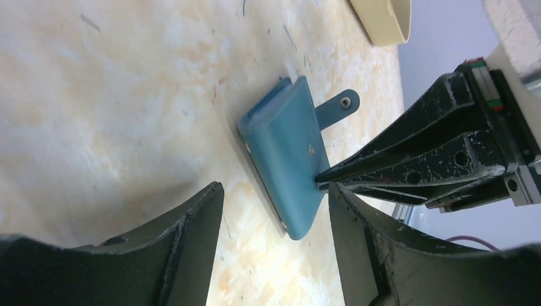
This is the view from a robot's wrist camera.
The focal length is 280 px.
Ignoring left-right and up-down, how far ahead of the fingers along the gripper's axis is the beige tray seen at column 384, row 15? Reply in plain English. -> Only counting the approach direction, the beige tray seen at column 384, row 15 is forward of the fingertip plane by 26.1 centimetres.
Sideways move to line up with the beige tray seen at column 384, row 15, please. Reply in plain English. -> Seen from the wrist camera, the beige tray seen at column 384, row 15 is offset from the fingertips by 13.3 centimetres right.
